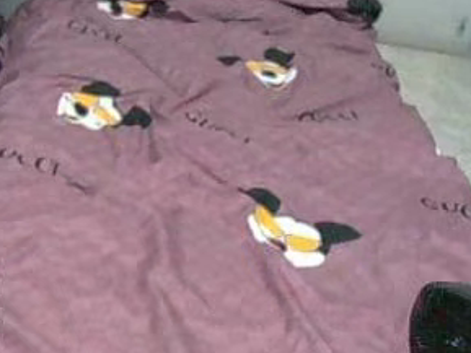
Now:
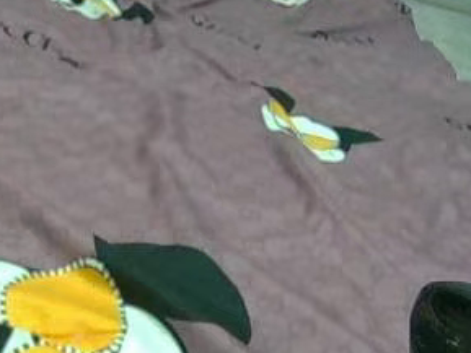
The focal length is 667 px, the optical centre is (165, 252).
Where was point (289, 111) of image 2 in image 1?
[274, 213]
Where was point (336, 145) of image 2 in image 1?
[317, 246]
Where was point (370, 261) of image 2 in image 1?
out of view
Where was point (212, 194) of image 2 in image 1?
[204, 320]
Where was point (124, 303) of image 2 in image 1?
out of view
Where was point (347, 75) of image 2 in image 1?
[331, 161]
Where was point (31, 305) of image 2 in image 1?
out of view
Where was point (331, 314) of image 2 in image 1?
out of view
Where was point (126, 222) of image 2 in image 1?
out of view
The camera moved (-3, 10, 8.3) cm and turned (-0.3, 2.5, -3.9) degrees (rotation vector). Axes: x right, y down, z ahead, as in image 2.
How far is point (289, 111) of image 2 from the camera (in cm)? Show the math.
Match in image 1: (274, 213)
Lens distortion: small
Without the rotation = (274, 213) rotated by (0.3, -2.5, 3.9) degrees = (247, 216)
Parallax in y = 216 − 111 = 105 px
Pixels from centre = 216 − 252 = -36 px
Depth = (focal length × move down − pixels from centre × move ahead) ÷ parallax = (667 × 10 − (-36) × 8.3) ÷ 105 = (6670 − (-298.8)) ÷ 105 = 6968.8 ÷ 105 = 66.4 cm
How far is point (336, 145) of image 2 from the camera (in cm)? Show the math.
Match in image 1: (317, 246)
Lens distortion: small
Without the rotation = (317, 246) rotated by (0.3, -2.5, 3.9) degrees = (287, 252)
Parallax in y = 252 − 145 = 107 px
Pixels from centre = 252 − 252 = 0 px
Depth = (focal length × move down − pixels from centre × move ahead) ÷ parallax = (667 × 10 − 0 × 8.3) ÷ 107 = (6670 − 0) ÷ 107 = 6670 ÷ 107 = 62.3 cm
